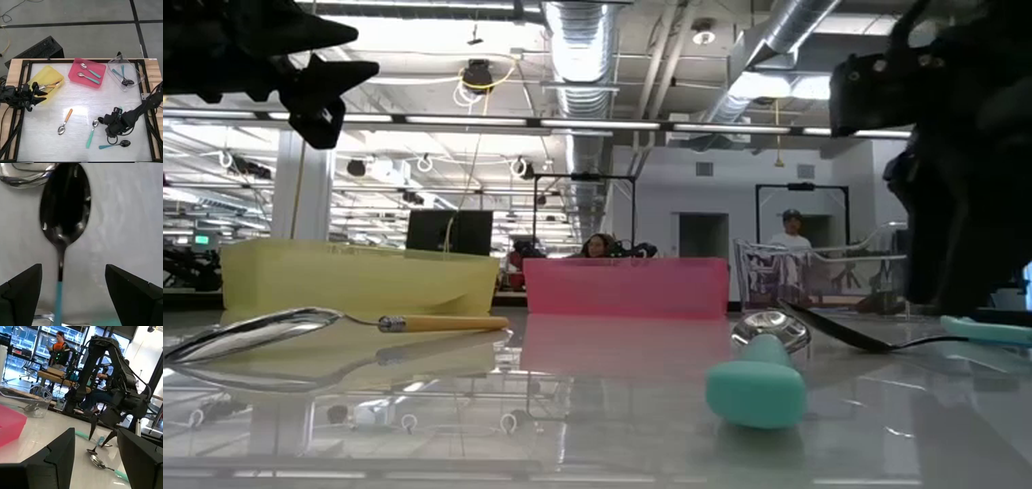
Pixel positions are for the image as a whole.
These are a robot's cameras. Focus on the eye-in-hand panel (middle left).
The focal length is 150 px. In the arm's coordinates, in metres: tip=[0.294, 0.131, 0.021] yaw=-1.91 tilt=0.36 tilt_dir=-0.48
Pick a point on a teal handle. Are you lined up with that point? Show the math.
Teal handle: pixel (58, 303)
Going straight down, the gripper lands at: (69, 264)
Error right in the picture ≈ -0.011 m
Error up in the picture ≈ -0.039 m
Picture right, in the arm's axes = (cos(yaw), sin(yaw)) = (cos(-1.91), sin(-1.91)) = (-0.333, -0.943)
Picture up, in the arm's axes = (-sin(yaw), cos(yaw)) = (0.943, -0.333)
Move = error right × picture right + error up × picture up = -0.011 × (-0.333, -0.943) + (-0.039) × (0.943, -0.333) = (-0.033, 0.023) m
New position = tip + move = (0.294, 0.131) + (-0.033, 0.023) = (0.261, 0.154) m
Length of the move = √((-0.033)² + 0.023²) = 0.040 m
Lined up (within 0.02 m)? 0.040 ≥ 0.02, so no
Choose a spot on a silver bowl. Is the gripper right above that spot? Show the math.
Silver bowl: pixel (22, 172)
Going straight down, the gripper lands at: (69, 264)
Error right in the picture ≈ -0.042 m
Error up in the picture ≈ 0.081 m
Picture right, in the arm's axes = (cos(yaw), sin(yaw)) = (cos(-1.91), sin(-1.91)) = (-0.333, -0.943)
Picture up, in the arm's axes = (-sin(yaw), cos(yaw)) = (0.943, -0.333)
Move = error right × picture right + error up × picture up = -0.042 × (-0.333, -0.943) + 0.081 × (0.943, -0.333) = (0.090, 0.013) m
New position = tip + move = (0.294, 0.131) + (0.090, 0.013) = (0.384, 0.144) m
Length of the move = √(0.090² + 0.013²) = 0.091 m
Lined up (within 0.02 m)? 0.091 ≥ 0.02, so no
